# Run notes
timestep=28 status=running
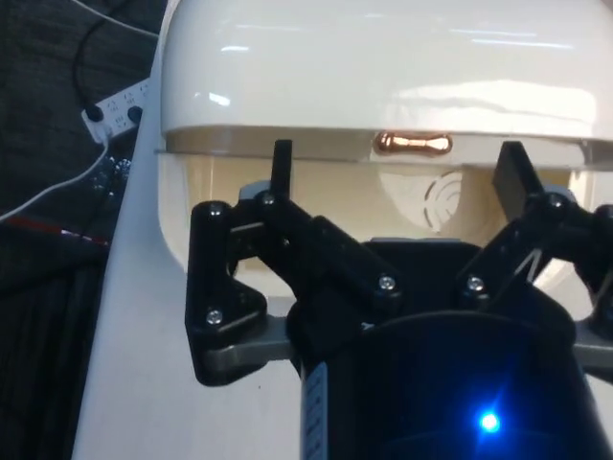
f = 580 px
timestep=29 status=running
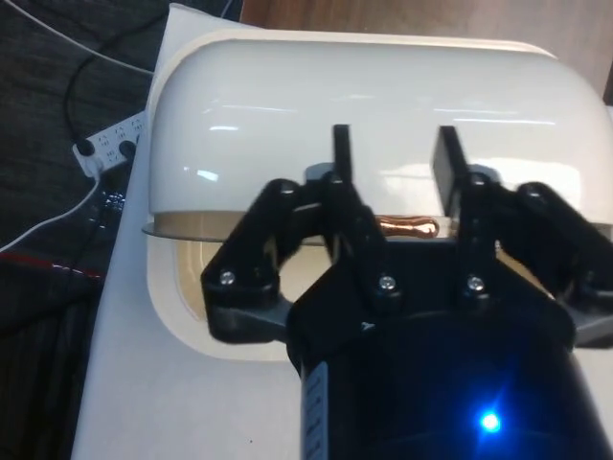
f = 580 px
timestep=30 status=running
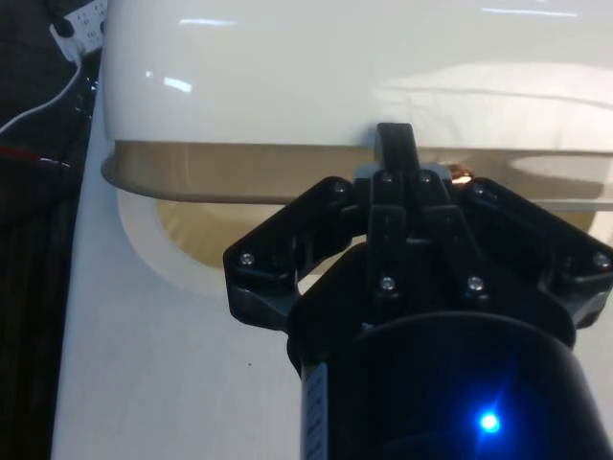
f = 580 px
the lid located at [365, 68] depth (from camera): 25.4 cm
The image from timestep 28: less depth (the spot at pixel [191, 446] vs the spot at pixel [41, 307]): The spot at pixel [191, 446]
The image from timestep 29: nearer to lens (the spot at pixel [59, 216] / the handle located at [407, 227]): The handle located at [407, 227]
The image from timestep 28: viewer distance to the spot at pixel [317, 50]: 34.4 cm
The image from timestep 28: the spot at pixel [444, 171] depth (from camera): 60.3 cm
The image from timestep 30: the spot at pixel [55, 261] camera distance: 126.0 cm
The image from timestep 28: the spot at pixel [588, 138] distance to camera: 34.8 cm
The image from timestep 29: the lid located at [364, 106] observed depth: 35.3 cm
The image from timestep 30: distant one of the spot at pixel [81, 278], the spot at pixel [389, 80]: The spot at pixel [81, 278]
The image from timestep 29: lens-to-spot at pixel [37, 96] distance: 138.7 cm
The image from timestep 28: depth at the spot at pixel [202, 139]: 35.6 cm
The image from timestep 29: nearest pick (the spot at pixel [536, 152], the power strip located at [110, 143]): The spot at pixel [536, 152]
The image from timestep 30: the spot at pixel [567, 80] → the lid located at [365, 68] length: 8.9 cm
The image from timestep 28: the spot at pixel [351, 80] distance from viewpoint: 34.1 cm
